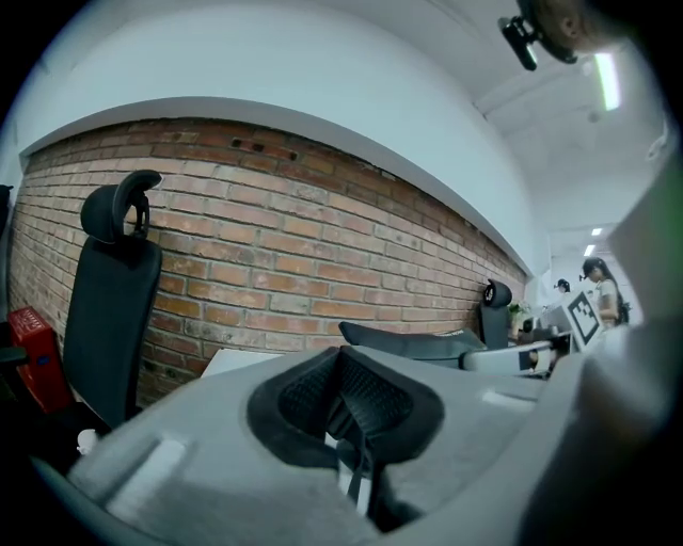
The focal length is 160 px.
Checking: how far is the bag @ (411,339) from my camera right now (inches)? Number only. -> 8.9
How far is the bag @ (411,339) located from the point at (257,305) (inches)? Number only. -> 15.4
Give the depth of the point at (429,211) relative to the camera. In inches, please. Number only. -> 25.9
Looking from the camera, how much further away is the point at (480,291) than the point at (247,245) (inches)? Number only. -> 17.9
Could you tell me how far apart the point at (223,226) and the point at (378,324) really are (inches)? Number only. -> 23.2
